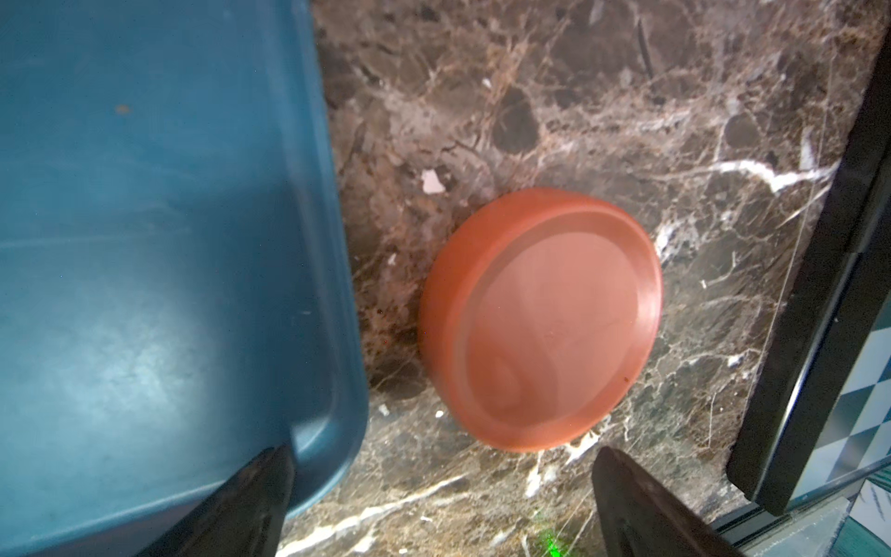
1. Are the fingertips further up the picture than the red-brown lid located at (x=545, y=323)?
no
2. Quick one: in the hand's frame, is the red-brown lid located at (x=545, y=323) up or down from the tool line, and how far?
3.6 cm up
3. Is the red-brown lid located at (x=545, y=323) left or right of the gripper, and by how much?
3.1 cm right
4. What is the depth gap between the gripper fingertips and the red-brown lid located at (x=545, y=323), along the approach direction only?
1.7 cm
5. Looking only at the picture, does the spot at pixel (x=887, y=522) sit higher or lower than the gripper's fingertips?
lower
